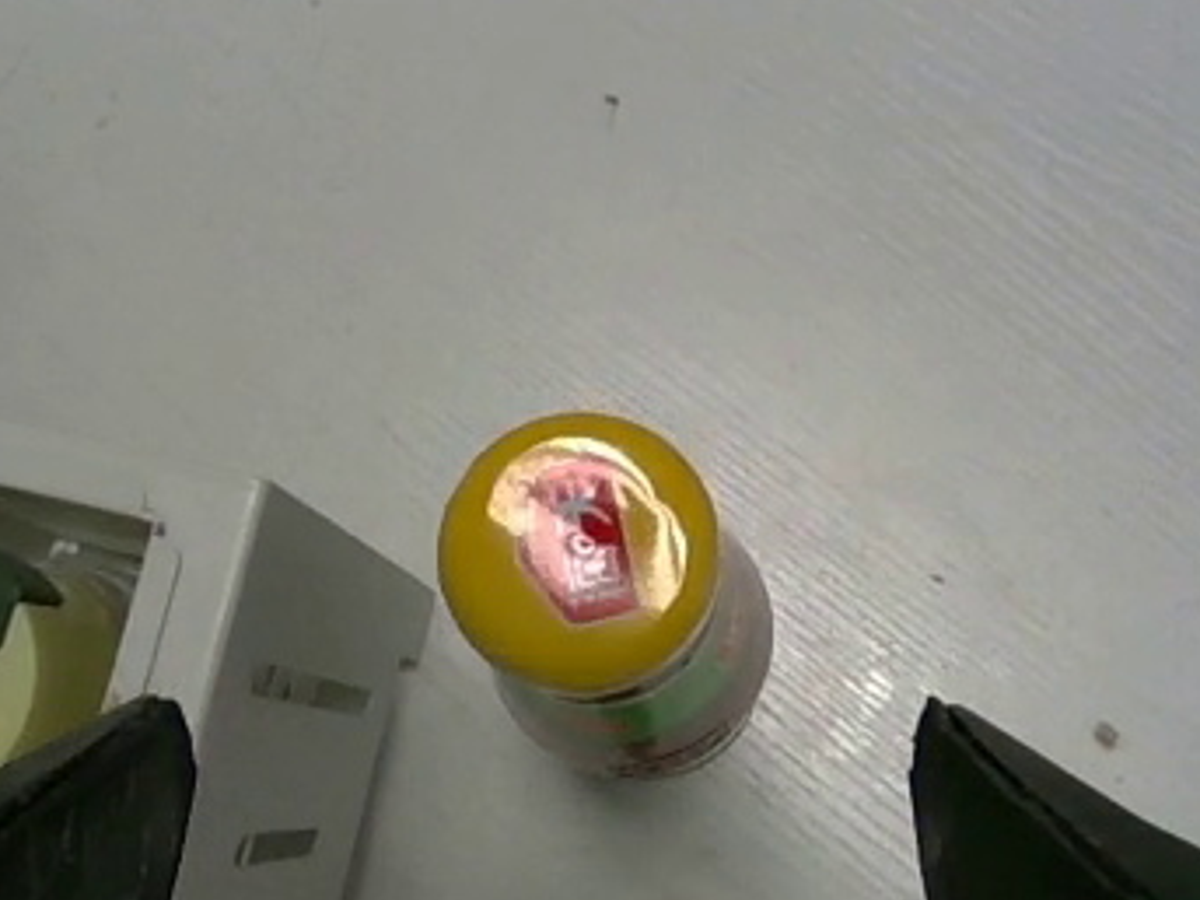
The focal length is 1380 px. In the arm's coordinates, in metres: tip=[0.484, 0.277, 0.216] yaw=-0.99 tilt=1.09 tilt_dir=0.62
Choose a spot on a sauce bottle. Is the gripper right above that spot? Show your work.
Sauce bottle: at (582, 583)
Where the gripper would land: (636, 808)
Error right in the picture: about 0.003 m
Error up in the picture: about 0.017 m
Picture right, in the arm's axes = (cos(yaw), sin(yaw)) = (cos(-0.99), sin(-0.99)) = (0.549, -0.836)
Picture up, in the arm's axes = (-sin(yaw), cos(yaw)) = (0.836, 0.549)
Move = error right * picture right + error up * picture up = 0.003 * (0.549, -0.836) + 0.017 * (0.836, 0.549) = (0.016, 0.007) m
New position = tip + move = (0.484, 0.277) + (0.016, 0.007) = (0.500, 0.284) m
Length of the move = sqrt(0.016^2 + 0.007^2) = 0.017 m
Lined up (within 0.02 m)? 0.017 < 0.02, so yes
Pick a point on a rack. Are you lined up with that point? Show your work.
Rack: at (274, 845)
Where the gripper would land: (636, 808)
Error right in the picture: about -0.067 m
Error up in the picture: about -0.011 m
Picture right, in the arm's axes = (cos(yaw), sin(yaw)) = (cos(-0.99), sin(-0.99)) = (0.549, -0.836)
Picture up, in the arm's axes = (-sin(yaw), cos(yaw)) = (0.836, 0.549)
Move = error right * picture right + error up * picture up = -0.067 * (0.549, -0.836) + (-0.011) * (0.836, 0.549) = (-0.046, 0.050) m
New position = tip + move = (0.484, 0.277) + (-0.046, 0.050) = (0.438, 0.327) m
Length of the move = sqrt((-0.046)^2 + 0.050^2) = 0.068 m
Lined up (within 0.02 m)? 0.068 >= 0.02, so no
